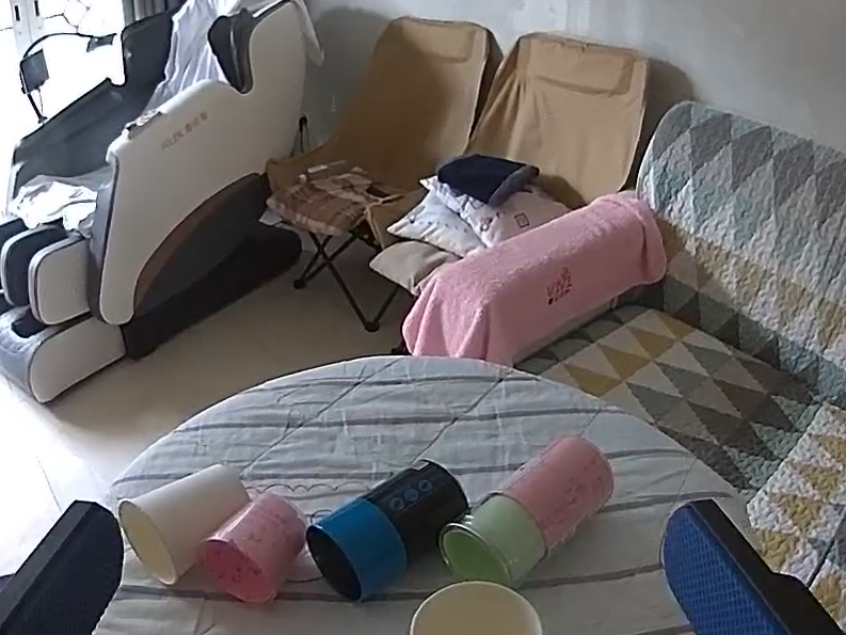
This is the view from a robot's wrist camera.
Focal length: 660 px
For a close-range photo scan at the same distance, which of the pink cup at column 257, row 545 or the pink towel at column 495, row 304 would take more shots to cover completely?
the pink towel
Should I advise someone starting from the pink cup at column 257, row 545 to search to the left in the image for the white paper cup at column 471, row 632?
no
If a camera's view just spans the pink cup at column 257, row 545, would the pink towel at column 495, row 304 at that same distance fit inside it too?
no
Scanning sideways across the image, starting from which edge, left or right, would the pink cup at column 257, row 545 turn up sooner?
left
